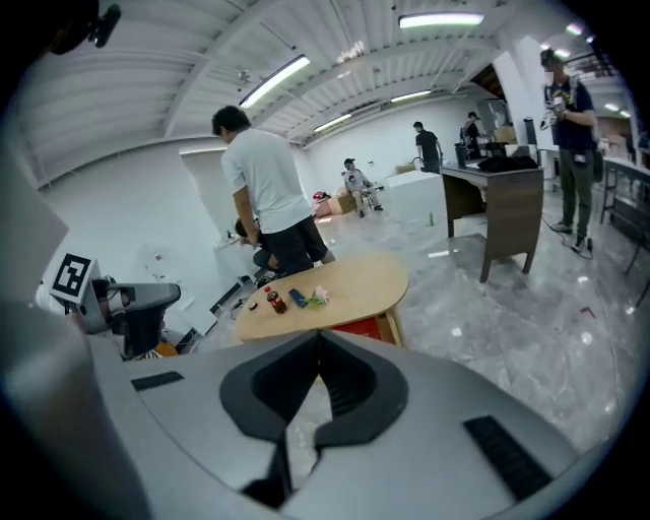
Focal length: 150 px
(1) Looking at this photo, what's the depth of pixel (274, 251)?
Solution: 102.9 cm
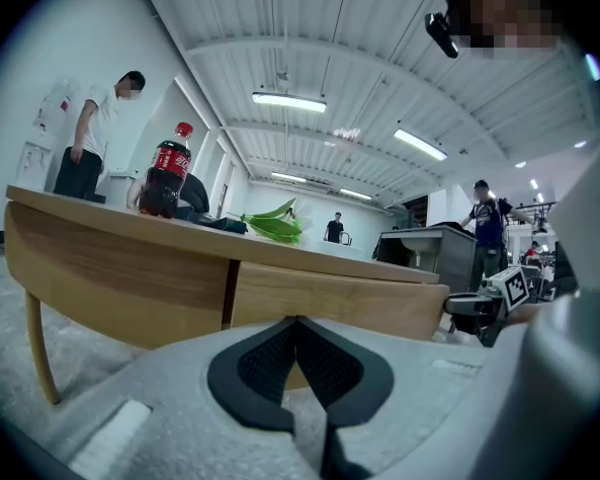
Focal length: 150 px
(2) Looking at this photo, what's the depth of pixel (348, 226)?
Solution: 530.3 cm
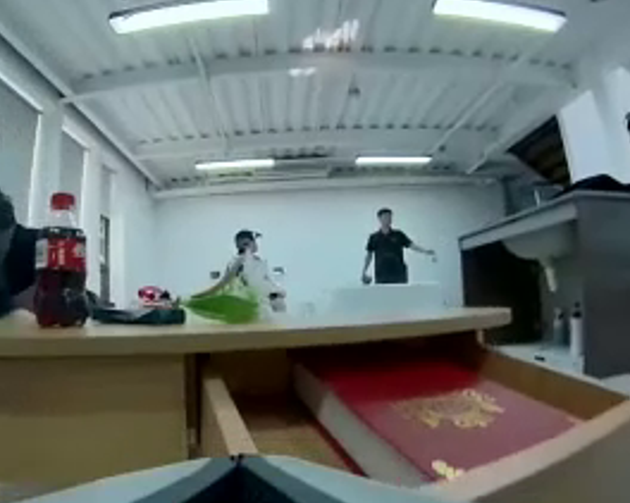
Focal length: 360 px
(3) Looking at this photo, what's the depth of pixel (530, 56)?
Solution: 359.6 cm
